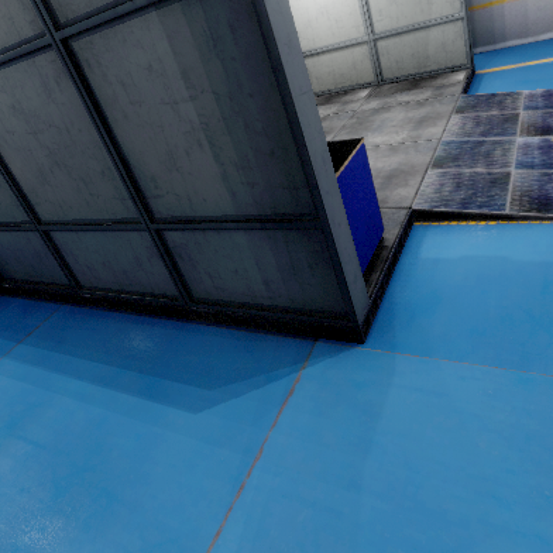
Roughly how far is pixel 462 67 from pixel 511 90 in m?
1.63

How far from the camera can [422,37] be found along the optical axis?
9025 mm

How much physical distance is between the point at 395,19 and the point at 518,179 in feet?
18.7

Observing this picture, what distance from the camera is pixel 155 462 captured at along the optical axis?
3.84m

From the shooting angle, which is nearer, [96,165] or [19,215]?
[96,165]

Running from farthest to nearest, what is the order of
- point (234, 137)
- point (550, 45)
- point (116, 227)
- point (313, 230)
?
point (550, 45) > point (116, 227) > point (313, 230) > point (234, 137)

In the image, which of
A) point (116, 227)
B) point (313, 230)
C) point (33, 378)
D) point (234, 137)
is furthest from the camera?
point (33, 378)

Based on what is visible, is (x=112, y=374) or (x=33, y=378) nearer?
(x=112, y=374)

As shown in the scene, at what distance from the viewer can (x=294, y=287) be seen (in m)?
4.17

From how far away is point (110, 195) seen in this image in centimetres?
454

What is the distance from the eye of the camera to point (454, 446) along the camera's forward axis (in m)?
3.20

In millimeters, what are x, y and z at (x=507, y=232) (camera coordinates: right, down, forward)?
(2421, -500, 4772)

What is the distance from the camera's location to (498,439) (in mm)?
3150

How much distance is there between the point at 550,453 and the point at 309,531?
1562 mm

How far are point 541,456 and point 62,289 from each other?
5726 millimetres

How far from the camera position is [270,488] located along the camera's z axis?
3371 mm

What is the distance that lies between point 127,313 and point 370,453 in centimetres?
357

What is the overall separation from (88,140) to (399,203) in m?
3.59

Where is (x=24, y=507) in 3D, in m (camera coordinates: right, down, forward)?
(-2.03, 1.81, 3.89)

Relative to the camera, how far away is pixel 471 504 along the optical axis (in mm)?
2907

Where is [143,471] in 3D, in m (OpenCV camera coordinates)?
(-1.06, 1.51, 3.81)

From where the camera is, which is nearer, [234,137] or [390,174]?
[234,137]

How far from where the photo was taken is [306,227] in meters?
3.57
